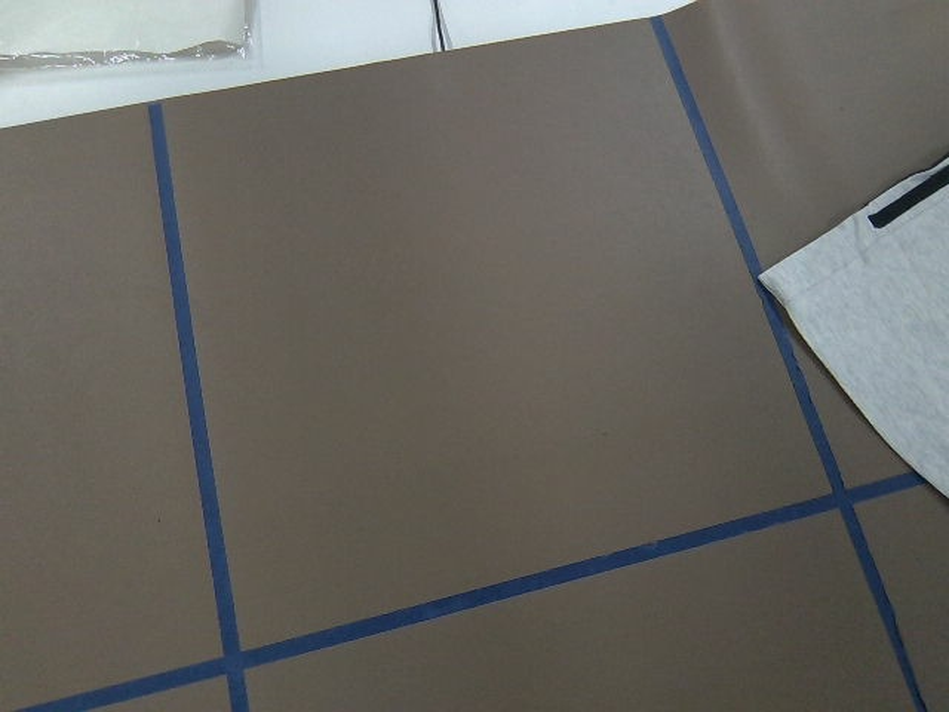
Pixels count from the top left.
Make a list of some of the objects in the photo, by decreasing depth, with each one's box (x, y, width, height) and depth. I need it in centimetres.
1. clear plastic bag: [0, 0, 254, 70], 59.5 cm
2. light gray cloth: [761, 159, 188, 336], 50.3 cm

